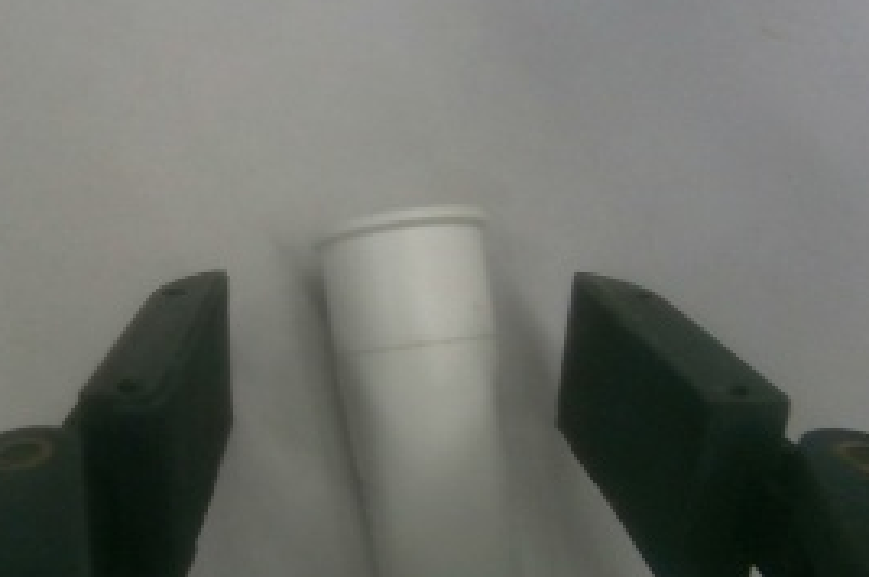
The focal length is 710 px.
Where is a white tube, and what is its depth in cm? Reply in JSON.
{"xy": [403, 260], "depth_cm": 9.9}
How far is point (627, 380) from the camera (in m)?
0.080
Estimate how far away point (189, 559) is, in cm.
7.5
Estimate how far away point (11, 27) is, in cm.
13.3
